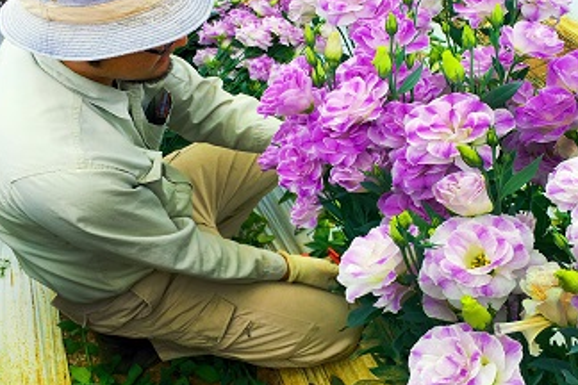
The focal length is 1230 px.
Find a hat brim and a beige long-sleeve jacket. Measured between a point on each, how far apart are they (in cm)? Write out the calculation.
Hat brim: pixel (116, 31), depth ≈ 168.2 cm
Beige long-sleeve jacket: pixel (104, 175), depth ≈ 171.9 cm
Difference across the image ≈ 20.0 cm
Depth difference = 171.9 - 168.2 = 3.7 cm
Straight-line distance = √(difference across the image² + depth difference²) = √(20.0² + 3.7²) = 20.3 cm
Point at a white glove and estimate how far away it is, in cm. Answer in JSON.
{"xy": [311, 271], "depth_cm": 204.3}
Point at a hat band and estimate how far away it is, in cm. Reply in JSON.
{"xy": [109, 6], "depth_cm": 166.8}
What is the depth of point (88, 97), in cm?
176.1
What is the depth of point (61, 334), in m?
2.12
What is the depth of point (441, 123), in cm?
129.8
